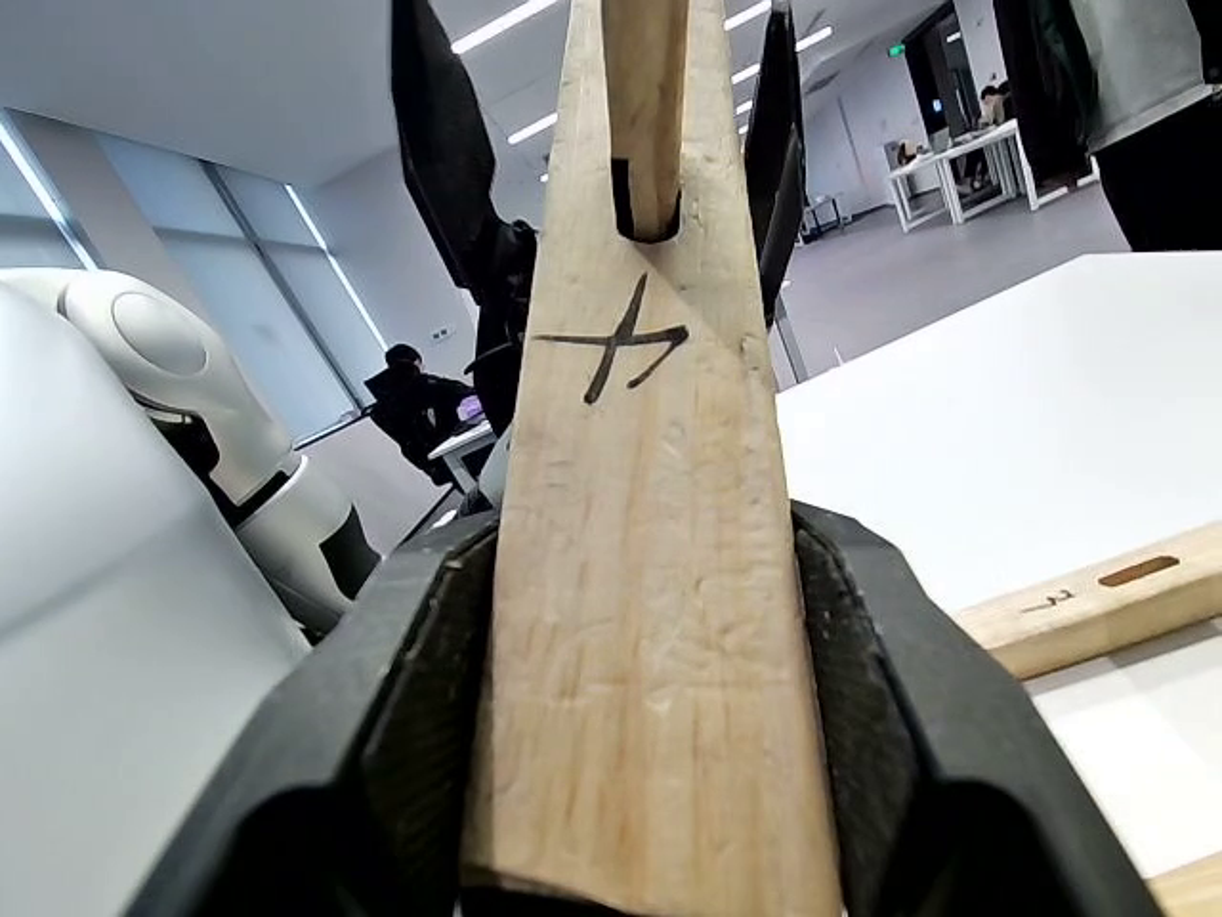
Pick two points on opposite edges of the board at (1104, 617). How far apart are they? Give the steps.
True size ≈ 3.6 cm
Edge pixels: (1087, 568), (1115, 650)
Size in the image = √((1115 − 1087)² + (650 − 568)²) = 87 px
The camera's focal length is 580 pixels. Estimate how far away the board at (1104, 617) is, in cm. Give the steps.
Distance = focal length × true size ÷ size in the image = 580 × 3.6 ÷ 87 = 24.0 cm
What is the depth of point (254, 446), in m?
0.331
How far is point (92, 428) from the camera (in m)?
0.235
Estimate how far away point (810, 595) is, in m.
0.077
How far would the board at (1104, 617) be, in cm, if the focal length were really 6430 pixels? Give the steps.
Distance = focal length × true size ÷ size in the image = 6430 × 3.6 ÷ 87 = 266.1 cm
